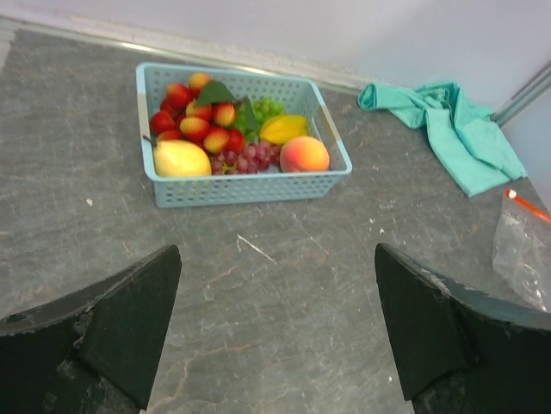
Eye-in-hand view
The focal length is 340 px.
**Question:** How far does the camera sit from the spot at pixel (393, 13)? I need it in centimetres. Answer in JSON.
**Answer:** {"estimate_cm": 67}

**Question:** How far does the camera sit from the spot at pixel (296, 356)? I need it in centimetres. Answer in JSON.
**Answer:** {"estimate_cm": 42}

**Question:** How far does the camera sit from the spot at pixel (461, 234)? I need it in centimetres. Answer in JSON.
**Answer:** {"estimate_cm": 64}

**Question:** How far does the camera sit from the spot at pixel (213, 388)? I need it in centimetres. Answer in JSON.
**Answer:** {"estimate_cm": 38}

